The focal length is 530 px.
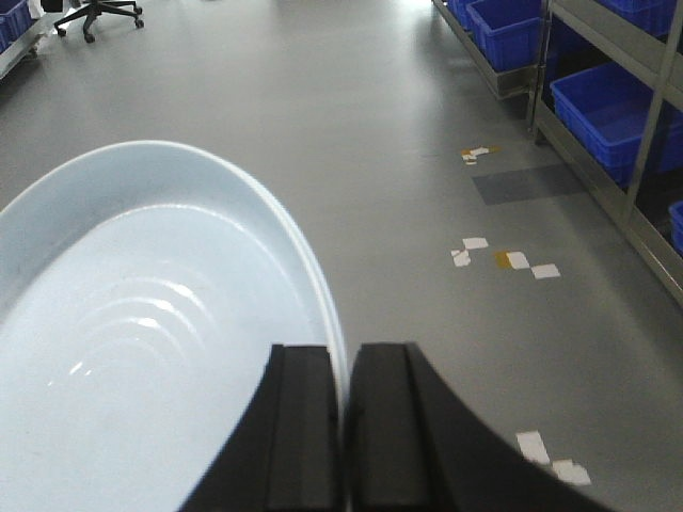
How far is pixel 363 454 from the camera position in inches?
3.40

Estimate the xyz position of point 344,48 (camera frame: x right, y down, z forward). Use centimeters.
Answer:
(1.3, -106.5, 295.4)

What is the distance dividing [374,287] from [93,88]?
223.5 centimetres

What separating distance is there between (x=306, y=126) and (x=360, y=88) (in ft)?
1.357

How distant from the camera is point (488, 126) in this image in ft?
7.024

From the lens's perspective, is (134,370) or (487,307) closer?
(134,370)

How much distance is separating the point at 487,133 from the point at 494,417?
124.7 centimetres

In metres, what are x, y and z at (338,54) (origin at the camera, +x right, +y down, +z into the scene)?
(-0.016, -1.009, 2.895)

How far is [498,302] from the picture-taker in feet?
4.673

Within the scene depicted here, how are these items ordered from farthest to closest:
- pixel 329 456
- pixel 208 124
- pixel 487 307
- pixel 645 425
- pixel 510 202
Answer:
pixel 208 124 > pixel 510 202 > pixel 487 307 > pixel 645 425 > pixel 329 456

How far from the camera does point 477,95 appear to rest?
235.1 cm

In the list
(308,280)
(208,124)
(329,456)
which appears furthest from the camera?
(208,124)

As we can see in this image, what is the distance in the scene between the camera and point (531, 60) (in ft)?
6.544

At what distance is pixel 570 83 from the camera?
173.4cm

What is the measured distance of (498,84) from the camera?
2.016 m

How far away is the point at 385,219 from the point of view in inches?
68.97

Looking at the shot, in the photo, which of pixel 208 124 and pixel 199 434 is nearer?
pixel 199 434

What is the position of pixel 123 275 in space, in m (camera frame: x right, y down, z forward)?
(-0.079, 0.013, 0.193)

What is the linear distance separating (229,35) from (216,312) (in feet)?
11.355

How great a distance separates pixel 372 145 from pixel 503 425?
1.262 m

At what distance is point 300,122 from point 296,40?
3.417ft

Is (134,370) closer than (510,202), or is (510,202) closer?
(134,370)

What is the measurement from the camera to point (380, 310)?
1.446m
